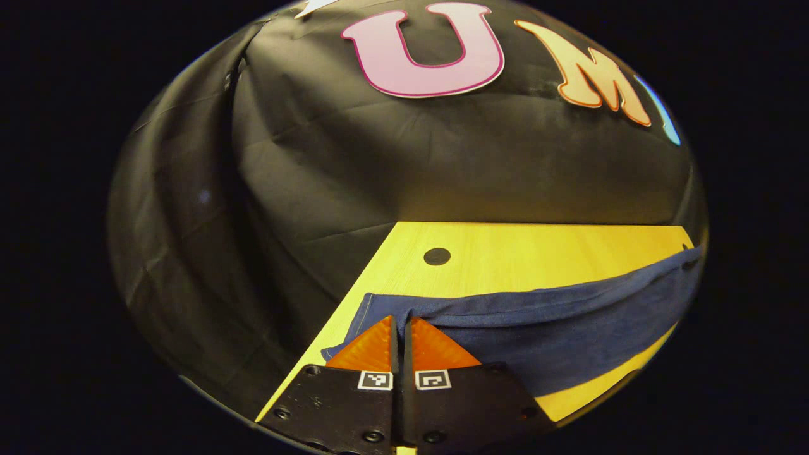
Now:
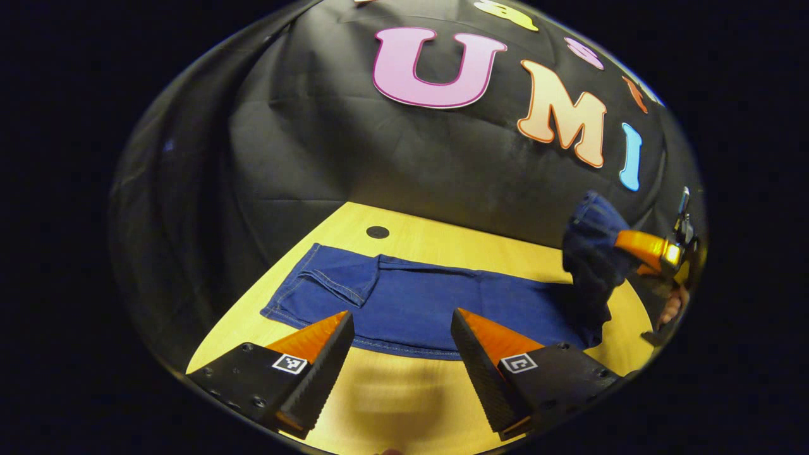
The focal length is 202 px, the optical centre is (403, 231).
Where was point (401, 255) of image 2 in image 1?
[466, 285]
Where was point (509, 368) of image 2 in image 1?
on the gripper
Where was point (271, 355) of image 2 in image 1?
on the gripper
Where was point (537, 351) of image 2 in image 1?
on the gripper
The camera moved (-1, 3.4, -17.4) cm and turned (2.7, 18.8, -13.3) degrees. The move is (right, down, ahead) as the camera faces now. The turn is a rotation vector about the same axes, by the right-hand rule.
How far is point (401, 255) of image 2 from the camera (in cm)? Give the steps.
In image 1: (466, 285)
Lens distortion: too large to triangulate
Estimated depth: about 40.9 cm
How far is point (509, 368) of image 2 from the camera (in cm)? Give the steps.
In image 1: it moves with the camera, so can't triangulate
Estimated depth: about 5.8 cm
